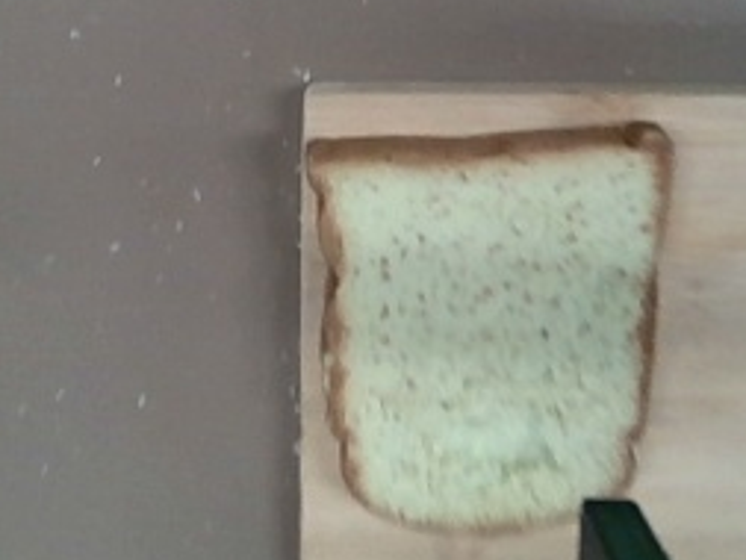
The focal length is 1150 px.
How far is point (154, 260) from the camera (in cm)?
39.8
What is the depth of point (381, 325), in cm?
37.1
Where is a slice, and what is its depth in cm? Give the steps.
Pixel: (493, 322)
Edge pixels: (323, 341), (653, 321)
Size in pixels = √((653 - 323)² + (341 - 321)²) = 331 px
True size ≈ 10.8 cm
Depth = focal length × true size / size in pixels = 1150 × 10.8 / 331 = 37.5 cm
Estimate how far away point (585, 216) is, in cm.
36.2
